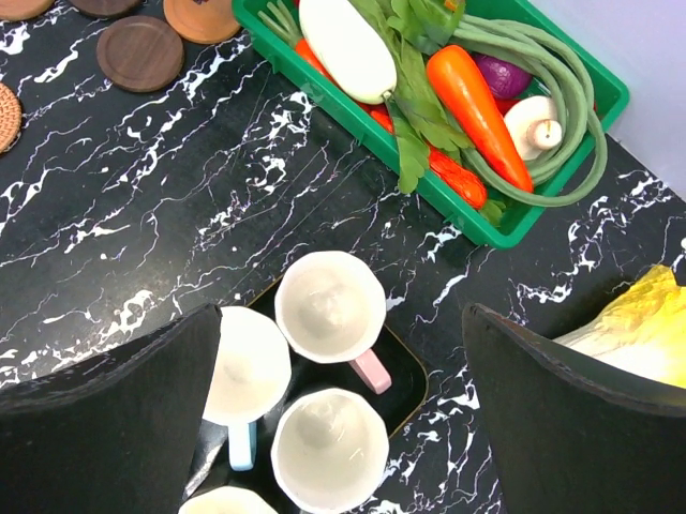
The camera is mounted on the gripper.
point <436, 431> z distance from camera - 0.418 m
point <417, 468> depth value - 0.408 m
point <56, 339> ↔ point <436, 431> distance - 0.376 m
